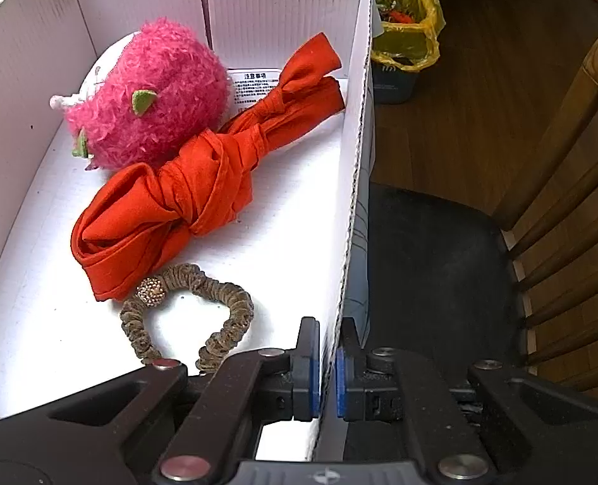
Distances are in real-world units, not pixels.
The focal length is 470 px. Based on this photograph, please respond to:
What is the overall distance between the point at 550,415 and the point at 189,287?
0.646ft

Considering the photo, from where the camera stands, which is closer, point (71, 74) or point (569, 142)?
point (71, 74)

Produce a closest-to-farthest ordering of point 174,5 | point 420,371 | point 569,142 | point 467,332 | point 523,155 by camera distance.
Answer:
point 420,371 < point 174,5 < point 569,142 < point 467,332 < point 523,155

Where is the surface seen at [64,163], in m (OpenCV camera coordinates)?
(-0.158, -0.051, 0.288)

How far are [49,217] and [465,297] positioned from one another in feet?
1.802

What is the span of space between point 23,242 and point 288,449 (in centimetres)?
19.9

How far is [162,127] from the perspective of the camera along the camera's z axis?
224 millimetres

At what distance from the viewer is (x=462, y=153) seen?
1.232 m

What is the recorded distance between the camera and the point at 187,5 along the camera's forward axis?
0.278m

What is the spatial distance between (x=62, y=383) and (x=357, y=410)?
7.67 inches

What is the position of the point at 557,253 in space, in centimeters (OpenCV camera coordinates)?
(32.7, 1.8, 53.7)

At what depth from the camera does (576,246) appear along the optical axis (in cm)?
49.6

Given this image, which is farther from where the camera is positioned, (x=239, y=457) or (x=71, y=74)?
(x=71, y=74)

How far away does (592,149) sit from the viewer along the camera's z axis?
1239 mm

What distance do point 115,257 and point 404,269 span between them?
1.652 feet

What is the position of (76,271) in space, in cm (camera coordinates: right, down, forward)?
(-12.9, 1.8, 25.3)

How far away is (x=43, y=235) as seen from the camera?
0.862ft

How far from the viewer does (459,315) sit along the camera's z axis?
2.065ft

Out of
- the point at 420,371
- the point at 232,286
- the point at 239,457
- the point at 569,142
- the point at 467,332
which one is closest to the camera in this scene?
the point at 239,457

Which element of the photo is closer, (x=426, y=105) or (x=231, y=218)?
(x=231, y=218)

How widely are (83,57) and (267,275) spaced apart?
22.1cm

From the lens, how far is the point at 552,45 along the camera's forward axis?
1508 millimetres

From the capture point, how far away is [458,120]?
4.224ft
